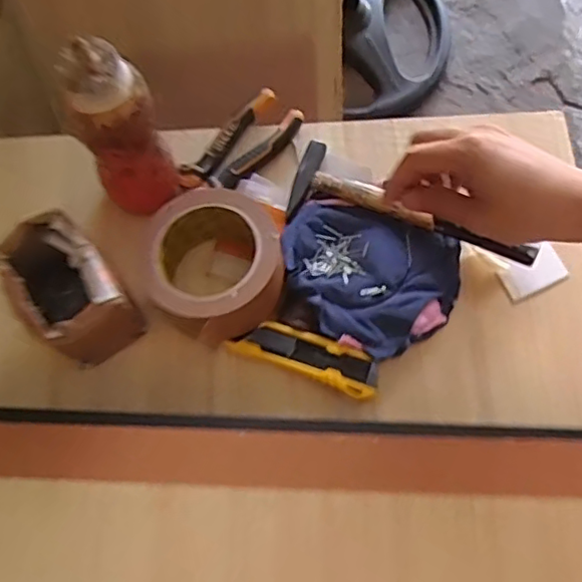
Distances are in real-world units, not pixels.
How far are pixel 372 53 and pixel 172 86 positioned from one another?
1.713 feet

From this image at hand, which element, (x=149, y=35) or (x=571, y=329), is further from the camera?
(x=149, y=35)

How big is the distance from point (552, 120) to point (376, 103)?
880 millimetres

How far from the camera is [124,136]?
1.387 feet

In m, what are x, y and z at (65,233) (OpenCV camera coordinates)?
(-0.158, -0.041, 0.435)

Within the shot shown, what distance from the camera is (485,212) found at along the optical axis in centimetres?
41.0

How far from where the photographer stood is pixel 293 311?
493mm

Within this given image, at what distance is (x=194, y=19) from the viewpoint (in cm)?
100.2

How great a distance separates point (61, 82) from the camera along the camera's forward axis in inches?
14.91

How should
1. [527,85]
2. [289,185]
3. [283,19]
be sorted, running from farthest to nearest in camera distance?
1. [527,85]
2. [283,19]
3. [289,185]

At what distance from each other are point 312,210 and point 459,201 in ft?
0.428

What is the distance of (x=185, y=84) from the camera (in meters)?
1.068

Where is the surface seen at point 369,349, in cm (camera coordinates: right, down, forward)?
(6.0, 4.5, 47.4)

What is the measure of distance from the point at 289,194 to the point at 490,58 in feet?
3.681

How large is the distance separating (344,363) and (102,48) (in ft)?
0.907

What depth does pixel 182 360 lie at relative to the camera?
48.9 cm

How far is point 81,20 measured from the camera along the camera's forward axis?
984 mm

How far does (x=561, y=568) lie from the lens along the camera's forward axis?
420 mm

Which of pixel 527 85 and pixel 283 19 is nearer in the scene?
pixel 283 19

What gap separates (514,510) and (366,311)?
0.174 m

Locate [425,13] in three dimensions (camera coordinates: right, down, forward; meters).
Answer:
(0.324, -0.666, 1.485)

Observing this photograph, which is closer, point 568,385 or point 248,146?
point 568,385

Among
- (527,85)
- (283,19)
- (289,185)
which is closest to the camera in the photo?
(289,185)
